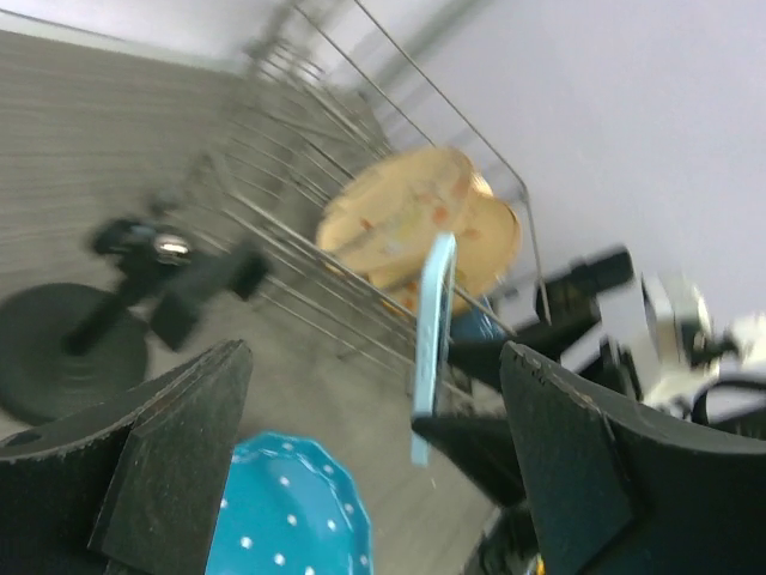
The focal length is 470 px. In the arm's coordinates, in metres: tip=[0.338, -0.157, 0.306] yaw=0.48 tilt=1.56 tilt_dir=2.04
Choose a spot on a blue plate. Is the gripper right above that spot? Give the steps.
Blue plate: at (293, 518)
Spot straight below the gripper: (77, 515)
Error right in the image ≈ 0.168 m
Error up in the image ≈ 0.024 m
Image right, in the arm's axes = (cos(yaw), sin(yaw)) = (cos(0.48), sin(0.48)) = (0.887, 0.462)
Image up, in the arm's axes = (-sin(yaw), cos(yaw)) = (-0.462, 0.887)
Move = error right · image right + error up · image up = 0.168 · (0.887, 0.462) + 0.024 · (-0.462, 0.887) = (0.138, 0.099) m
Goal = tip + move = (0.338, -0.157) + (0.138, 0.099) = (0.476, -0.058) m
Distance to move = √(0.138² + 0.099²) = 0.170 m
Lined up (within 0.02 m)? 0.170 ≥ 0.02, so no
